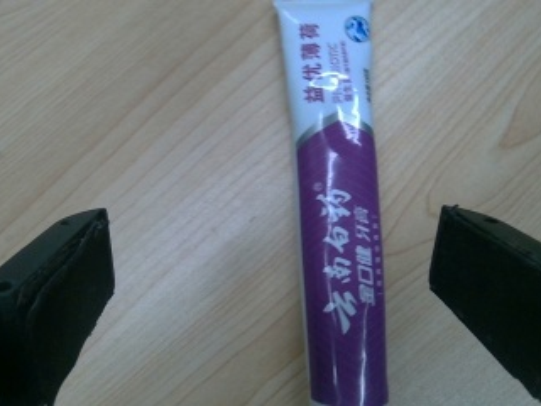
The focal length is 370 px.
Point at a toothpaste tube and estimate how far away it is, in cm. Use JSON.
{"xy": [323, 26], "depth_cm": 16.1}
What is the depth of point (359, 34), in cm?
16.1
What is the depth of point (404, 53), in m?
0.168
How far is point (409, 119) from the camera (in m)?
0.164
